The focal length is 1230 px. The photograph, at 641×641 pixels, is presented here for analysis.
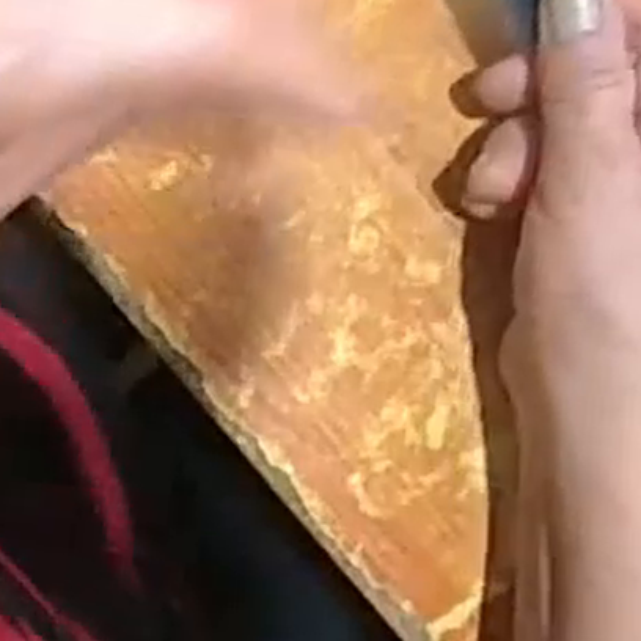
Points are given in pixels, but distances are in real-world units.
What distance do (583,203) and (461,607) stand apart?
0.441ft

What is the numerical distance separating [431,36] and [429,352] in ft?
0.307

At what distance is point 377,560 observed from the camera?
1.214ft

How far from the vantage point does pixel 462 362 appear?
374 mm

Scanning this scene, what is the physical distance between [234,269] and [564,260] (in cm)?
9.2

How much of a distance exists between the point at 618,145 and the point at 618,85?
1.8 cm

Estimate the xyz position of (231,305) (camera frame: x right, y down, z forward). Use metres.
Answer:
(-0.026, -0.004, 0.352)

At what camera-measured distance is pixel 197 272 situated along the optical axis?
348 mm

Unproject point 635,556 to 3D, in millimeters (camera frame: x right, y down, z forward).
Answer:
(77, 58, 321)

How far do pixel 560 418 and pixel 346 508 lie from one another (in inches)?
2.90

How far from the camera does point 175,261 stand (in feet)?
1.136

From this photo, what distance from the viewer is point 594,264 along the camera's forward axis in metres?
0.315

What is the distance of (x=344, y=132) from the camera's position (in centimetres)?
35.9

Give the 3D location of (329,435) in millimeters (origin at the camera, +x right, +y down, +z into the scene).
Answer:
(2, 33, 364)

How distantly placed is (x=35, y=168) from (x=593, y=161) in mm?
144

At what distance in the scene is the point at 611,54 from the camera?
0.326 meters

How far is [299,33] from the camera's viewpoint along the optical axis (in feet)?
1.159

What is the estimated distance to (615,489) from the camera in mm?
322
